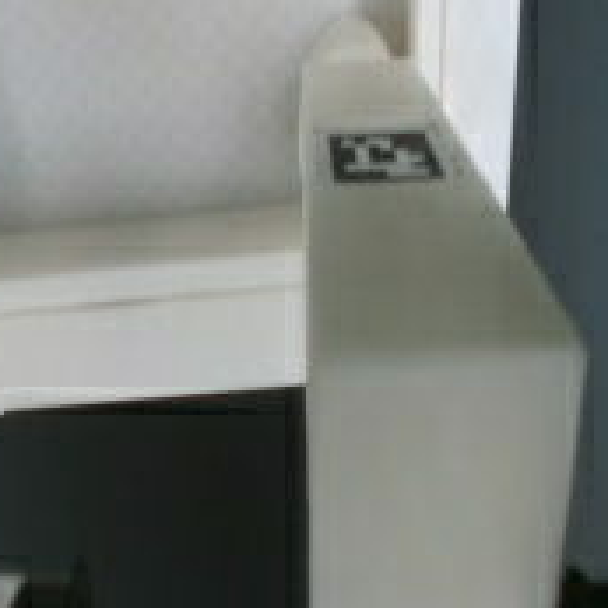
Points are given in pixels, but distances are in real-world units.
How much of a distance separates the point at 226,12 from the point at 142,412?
0.333 ft

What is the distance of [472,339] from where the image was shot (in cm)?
6.7

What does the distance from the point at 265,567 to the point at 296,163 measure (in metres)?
0.109

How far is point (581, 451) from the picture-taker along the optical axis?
233 mm

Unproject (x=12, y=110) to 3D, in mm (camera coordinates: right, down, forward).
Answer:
(-103, -38, 195)

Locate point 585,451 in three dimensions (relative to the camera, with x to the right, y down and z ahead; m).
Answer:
(0.116, 0.034, 0.233)

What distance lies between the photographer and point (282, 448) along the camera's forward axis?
0.234 m

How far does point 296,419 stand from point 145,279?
7.6 cm

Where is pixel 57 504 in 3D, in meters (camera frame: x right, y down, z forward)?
(-0.109, 0.050, 0.244)

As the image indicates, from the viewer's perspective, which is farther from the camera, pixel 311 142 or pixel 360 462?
pixel 311 142

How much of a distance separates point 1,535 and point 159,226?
0.124 meters

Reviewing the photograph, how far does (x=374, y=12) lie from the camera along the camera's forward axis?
0.186 m

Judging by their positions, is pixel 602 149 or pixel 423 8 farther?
pixel 602 149

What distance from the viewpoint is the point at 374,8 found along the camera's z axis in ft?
0.608

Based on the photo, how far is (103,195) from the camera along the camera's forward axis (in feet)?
0.661

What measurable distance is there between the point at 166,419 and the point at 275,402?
46 mm

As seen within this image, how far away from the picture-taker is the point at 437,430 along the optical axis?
0.220 ft

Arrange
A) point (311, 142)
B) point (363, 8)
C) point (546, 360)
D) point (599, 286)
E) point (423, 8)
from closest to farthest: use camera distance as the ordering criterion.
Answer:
point (546, 360), point (311, 142), point (423, 8), point (363, 8), point (599, 286)

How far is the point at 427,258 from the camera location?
8.0cm

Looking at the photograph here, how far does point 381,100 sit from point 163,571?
0.569 feet

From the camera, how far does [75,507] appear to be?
244mm

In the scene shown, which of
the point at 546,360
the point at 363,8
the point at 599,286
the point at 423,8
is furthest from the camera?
the point at 599,286

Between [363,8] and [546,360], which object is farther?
[363,8]
